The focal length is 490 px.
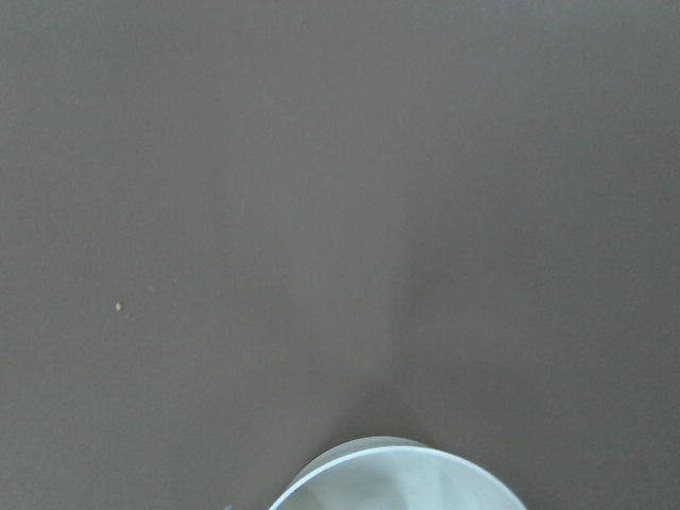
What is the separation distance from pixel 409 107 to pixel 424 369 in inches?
4.95

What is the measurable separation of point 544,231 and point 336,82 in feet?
0.408

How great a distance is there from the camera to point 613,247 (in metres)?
0.245

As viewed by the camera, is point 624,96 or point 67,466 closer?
point 67,466

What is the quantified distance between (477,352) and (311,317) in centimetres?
8.1

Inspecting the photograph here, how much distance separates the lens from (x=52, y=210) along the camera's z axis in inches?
8.85

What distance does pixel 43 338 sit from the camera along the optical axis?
222 millimetres

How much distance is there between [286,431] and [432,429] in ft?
0.226

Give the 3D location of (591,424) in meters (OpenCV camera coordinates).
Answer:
(0.122, 0.081, 0.240)

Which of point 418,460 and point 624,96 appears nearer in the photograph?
point 418,460

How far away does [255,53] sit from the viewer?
235 millimetres

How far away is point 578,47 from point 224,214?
19.4 centimetres

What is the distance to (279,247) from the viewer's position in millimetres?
232

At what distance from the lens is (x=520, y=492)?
9.30 inches

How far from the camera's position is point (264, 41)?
23.6 cm

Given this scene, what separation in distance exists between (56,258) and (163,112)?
83 mm

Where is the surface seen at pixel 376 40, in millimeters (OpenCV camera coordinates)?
(18, -105, 240)

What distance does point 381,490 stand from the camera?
8.83 inches

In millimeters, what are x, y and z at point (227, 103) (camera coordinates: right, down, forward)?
(-53, -73, 233)

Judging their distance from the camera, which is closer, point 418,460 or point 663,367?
point 418,460

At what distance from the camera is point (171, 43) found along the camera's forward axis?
232mm
